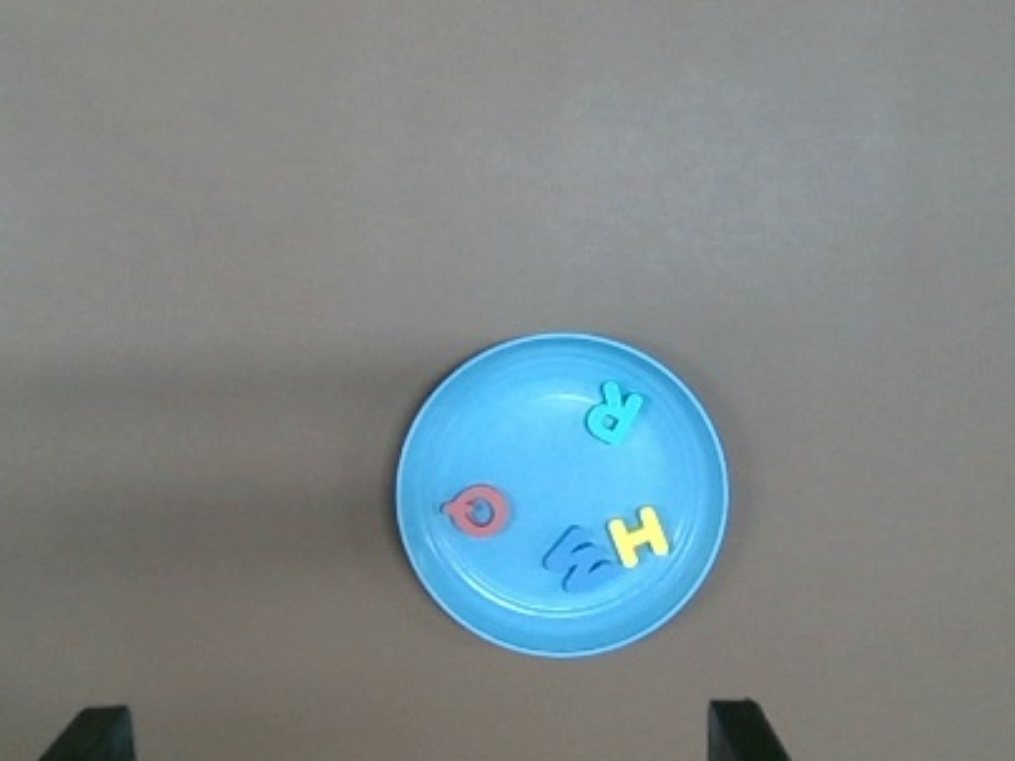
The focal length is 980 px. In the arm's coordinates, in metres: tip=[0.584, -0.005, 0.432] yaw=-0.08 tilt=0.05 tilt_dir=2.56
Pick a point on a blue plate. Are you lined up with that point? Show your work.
Blue plate: at (564, 470)
Going straight down, the gripper lands at: (495, 396)
Gap right in the picture ≈ 0.041 m
Gap up in the picture ≈ -0.047 m
Picture right, in the arm's axes = (cos(yaw), sin(yaw)) = (cos(-0.08), sin(-0.08)) = (0.997, -0.080)
Picture up, in the arm's axes = (-sin(yaw), cos(yaw)) = (0.080, 0.997)
Move = gap right * picture right + gap up * picture up = 0.041 * (0.997, -0.080) + (-0.047) * (0.080, 0.997) = (0.037, -0.050) m
Goal = tip + move = (0.584, -0.005) + (0.037, -0.050) = (0.621, -0.055) m
Length of the move = sqrt(0.037^2 + (-0.050)^2) = 0.062 m
Lined up (within 0.02 m)? 0.062 >= 0.02, so no
